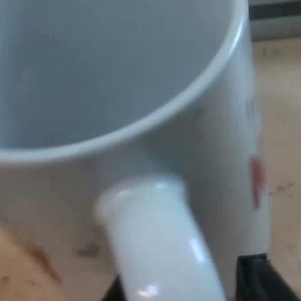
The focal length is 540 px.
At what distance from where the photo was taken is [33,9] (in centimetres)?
15.5

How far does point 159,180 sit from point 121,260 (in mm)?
19

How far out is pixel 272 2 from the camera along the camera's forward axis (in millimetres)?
243

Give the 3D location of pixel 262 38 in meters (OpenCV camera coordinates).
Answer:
(0.053, -0.053, 0.255)

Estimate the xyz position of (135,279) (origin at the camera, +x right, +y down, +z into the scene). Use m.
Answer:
(-0.003, 0.023, 0.093)

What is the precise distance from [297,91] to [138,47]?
0.09 metres

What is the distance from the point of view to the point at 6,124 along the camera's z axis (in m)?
0.16

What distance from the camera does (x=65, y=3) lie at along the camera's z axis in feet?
0.52

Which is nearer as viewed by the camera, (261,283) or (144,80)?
(261,283)

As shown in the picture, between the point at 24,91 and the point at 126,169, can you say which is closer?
the point at 126,169

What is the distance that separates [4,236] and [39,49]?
84 mm

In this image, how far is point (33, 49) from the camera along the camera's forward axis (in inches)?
6.36

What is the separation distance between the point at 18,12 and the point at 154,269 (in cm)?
9.2

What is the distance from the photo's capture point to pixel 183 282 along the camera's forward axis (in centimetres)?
9.1

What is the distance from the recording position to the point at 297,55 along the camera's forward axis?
0.24 metres

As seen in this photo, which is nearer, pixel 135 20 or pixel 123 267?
pixel 123 267

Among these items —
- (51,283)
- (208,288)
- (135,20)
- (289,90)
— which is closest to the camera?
(208,288)

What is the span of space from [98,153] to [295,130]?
0.418ft

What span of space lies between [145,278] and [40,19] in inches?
3.65

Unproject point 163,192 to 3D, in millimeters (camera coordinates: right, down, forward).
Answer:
(2, 8, 106)

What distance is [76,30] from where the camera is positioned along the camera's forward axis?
163mm

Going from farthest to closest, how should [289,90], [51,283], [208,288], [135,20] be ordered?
[289,90]
[51,283]
[135,20]
[208,288]

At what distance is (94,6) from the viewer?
158 mm
